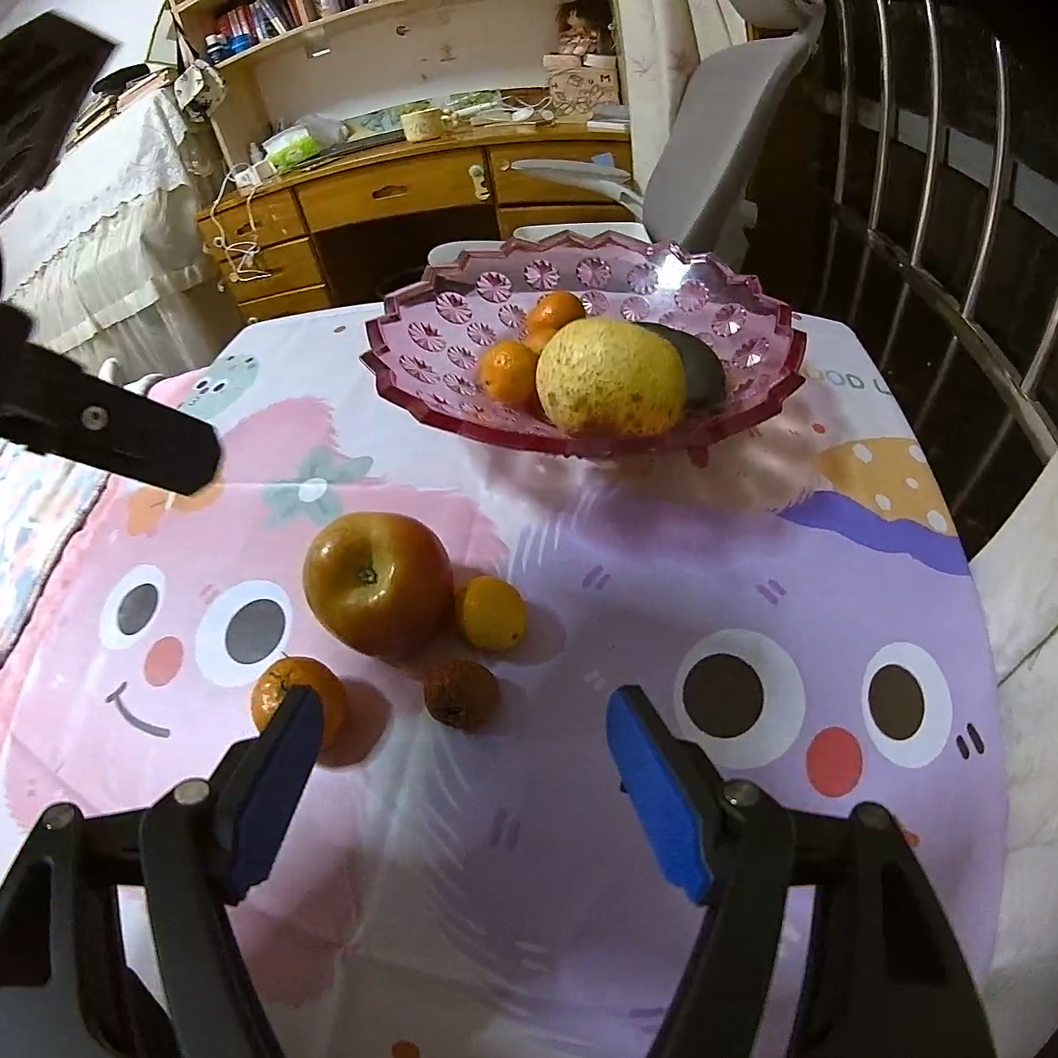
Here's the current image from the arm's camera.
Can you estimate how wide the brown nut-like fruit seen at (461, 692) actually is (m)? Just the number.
0.032

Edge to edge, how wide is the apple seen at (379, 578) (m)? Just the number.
0.065

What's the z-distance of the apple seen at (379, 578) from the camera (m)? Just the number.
0.205

